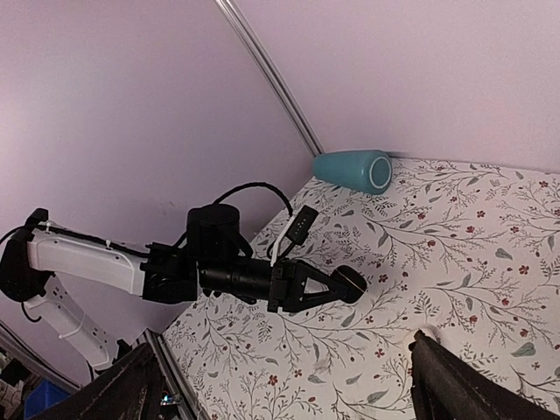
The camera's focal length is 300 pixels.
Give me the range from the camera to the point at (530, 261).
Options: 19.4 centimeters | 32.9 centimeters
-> 32.9 centimeters
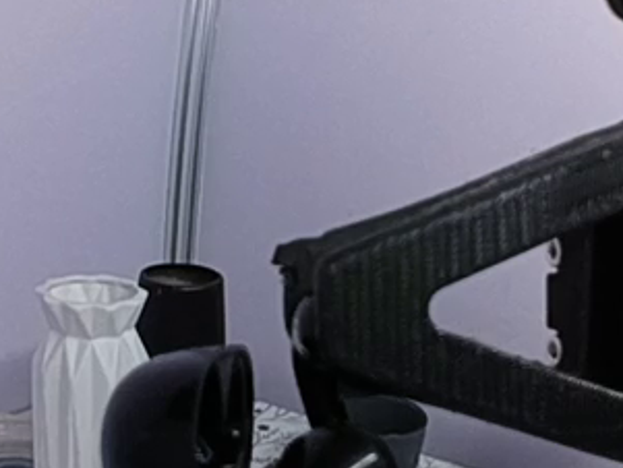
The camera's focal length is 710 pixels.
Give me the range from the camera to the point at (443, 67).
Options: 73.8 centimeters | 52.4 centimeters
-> 73.8 centimeters
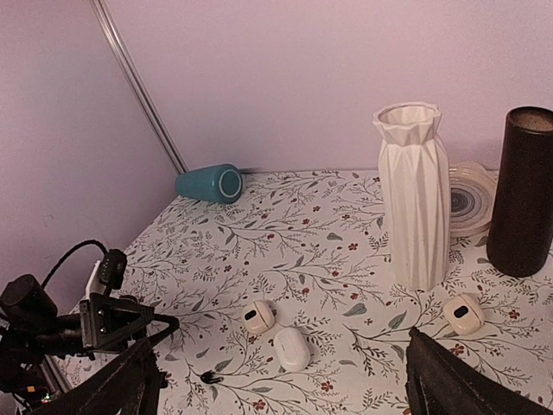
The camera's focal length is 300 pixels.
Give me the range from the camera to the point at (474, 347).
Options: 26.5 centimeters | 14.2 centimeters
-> 26.5 centimeters
